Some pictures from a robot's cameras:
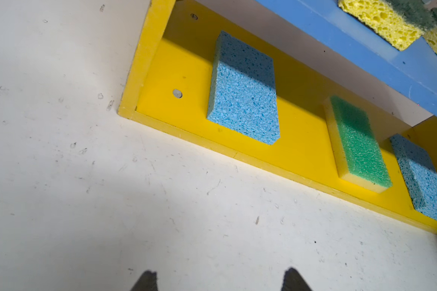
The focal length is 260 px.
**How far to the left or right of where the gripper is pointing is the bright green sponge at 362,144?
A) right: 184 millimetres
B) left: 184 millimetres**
A

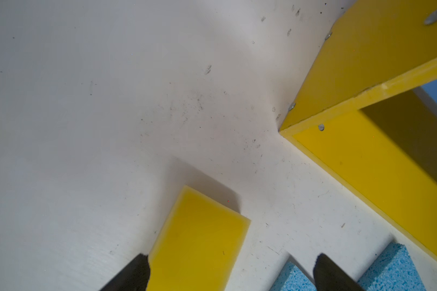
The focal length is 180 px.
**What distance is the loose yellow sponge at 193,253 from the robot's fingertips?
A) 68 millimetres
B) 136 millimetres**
A

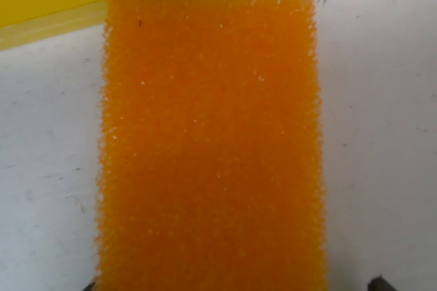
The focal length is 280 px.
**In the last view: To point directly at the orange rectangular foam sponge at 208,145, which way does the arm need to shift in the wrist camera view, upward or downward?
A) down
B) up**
B

